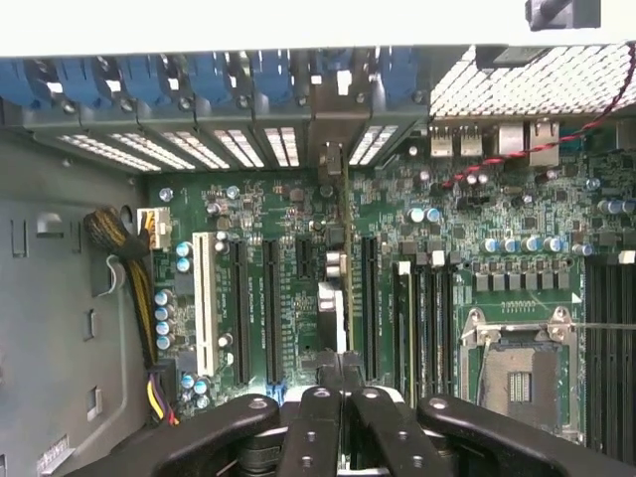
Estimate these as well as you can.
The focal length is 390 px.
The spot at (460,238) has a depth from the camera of 0.248 metres.
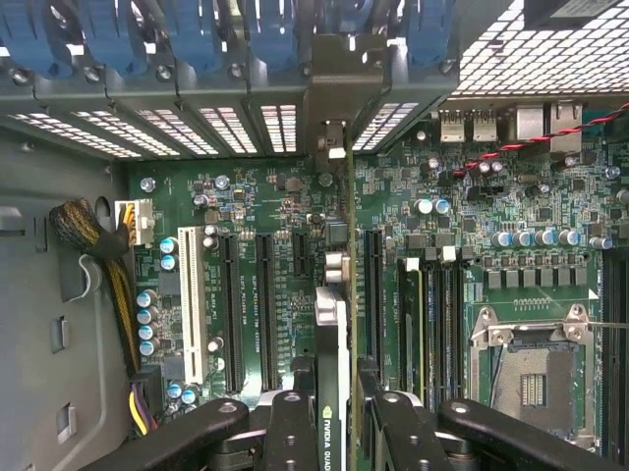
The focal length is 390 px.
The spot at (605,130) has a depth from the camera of 0.226 metres.
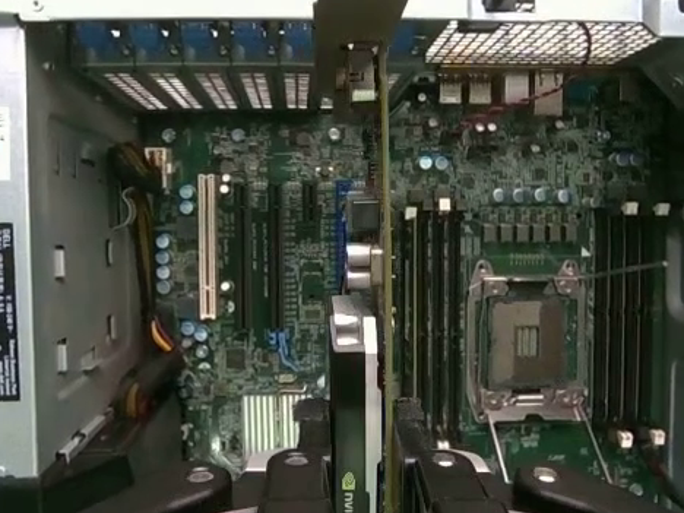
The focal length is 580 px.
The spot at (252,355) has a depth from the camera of 0.356 metres.
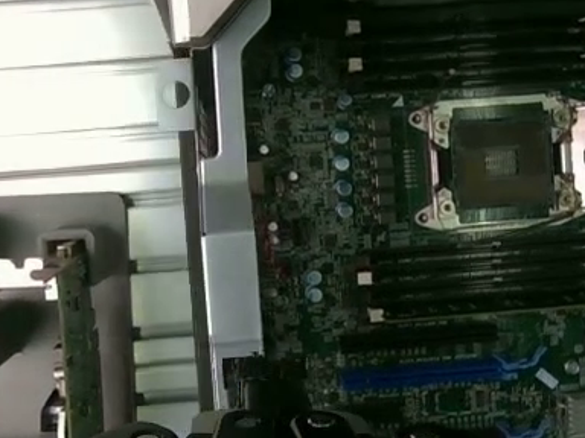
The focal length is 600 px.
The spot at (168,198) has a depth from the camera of 0.351 metres.
